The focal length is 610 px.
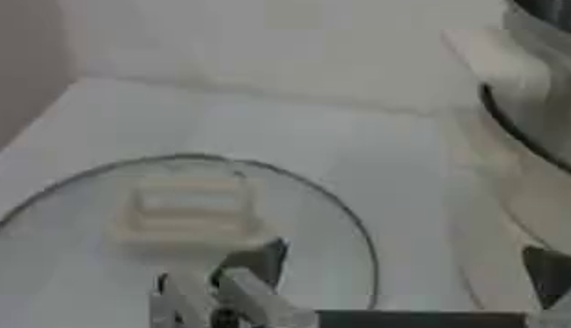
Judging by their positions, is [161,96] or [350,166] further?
[161,96]

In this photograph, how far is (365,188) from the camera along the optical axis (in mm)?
580

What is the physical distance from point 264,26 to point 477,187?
0.35 meters

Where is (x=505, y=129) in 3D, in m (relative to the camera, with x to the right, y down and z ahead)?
(0.136, -0.021, 0.360)

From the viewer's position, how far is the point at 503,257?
39.9cm

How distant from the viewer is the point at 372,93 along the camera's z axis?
0.72 metres

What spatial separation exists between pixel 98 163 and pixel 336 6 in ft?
0.98

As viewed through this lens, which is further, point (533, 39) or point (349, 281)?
point (349, 281)

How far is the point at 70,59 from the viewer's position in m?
0.76

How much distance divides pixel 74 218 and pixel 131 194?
3.32 inches

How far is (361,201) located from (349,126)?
0.15 m

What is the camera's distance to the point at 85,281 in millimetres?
452

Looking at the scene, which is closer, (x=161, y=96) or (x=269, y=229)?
(x=269, y=229)

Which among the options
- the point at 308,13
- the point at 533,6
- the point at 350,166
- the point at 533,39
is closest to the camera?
the point at 533,39

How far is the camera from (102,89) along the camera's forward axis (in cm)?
73.1

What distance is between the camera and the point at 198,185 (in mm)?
452

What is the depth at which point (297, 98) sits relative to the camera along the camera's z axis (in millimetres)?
738

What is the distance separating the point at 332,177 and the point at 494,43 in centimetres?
26.5

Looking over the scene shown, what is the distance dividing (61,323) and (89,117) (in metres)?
0.30

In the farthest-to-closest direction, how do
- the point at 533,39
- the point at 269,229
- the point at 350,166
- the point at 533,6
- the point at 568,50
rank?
the point at 350,166 > the point at 269,229 > the point at 533,6 > the point at 533,39 > the point at 568,50

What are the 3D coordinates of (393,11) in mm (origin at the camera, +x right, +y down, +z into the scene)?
(122, -172, 668)

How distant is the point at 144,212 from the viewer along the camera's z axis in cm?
45.7

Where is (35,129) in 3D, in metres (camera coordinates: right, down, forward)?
(-0.242, -0.036, 0.639)
